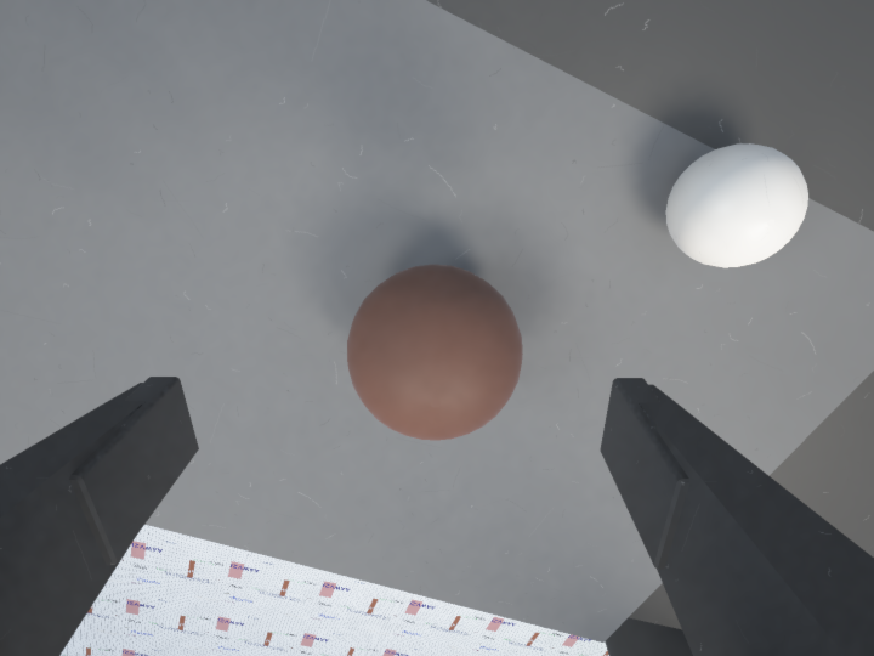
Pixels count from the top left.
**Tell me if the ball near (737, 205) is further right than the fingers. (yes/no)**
Yes.

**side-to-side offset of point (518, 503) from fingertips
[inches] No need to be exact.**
Right 2 in.

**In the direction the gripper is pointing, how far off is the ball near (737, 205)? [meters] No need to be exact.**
0.06 m.

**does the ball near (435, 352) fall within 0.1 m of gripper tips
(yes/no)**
Yes.

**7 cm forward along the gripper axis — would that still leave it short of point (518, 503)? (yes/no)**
Yes.

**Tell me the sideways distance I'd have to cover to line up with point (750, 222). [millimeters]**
Right 109 mm.

